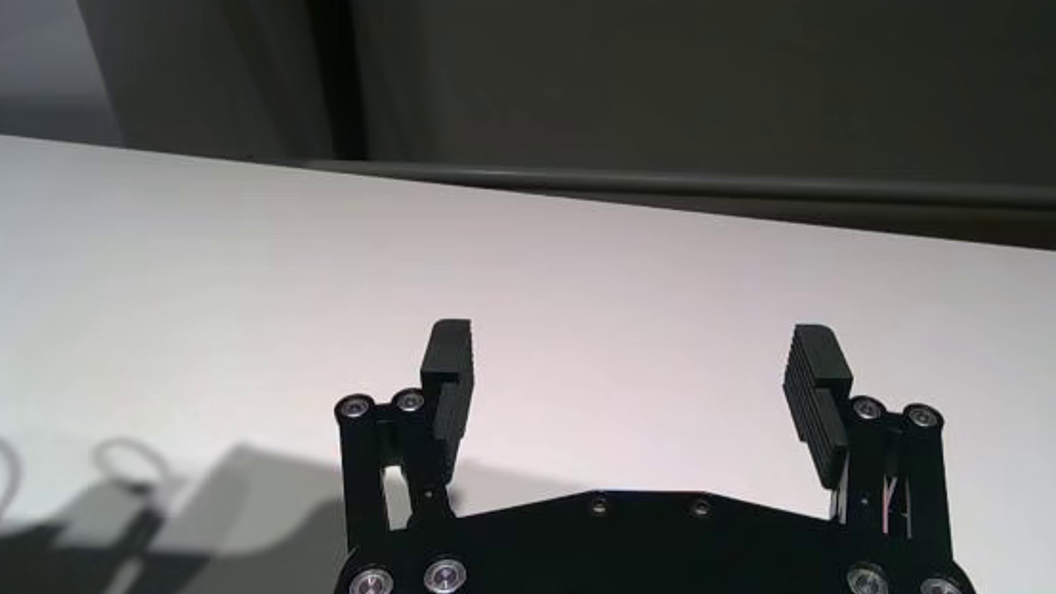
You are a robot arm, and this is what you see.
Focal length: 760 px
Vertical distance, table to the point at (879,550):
0.122 m
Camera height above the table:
0.216 m
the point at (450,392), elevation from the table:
0.114 m
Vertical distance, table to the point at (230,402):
0.000 m
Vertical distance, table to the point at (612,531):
0.123 m
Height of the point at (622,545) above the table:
0.123 m
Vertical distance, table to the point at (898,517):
0.109 m
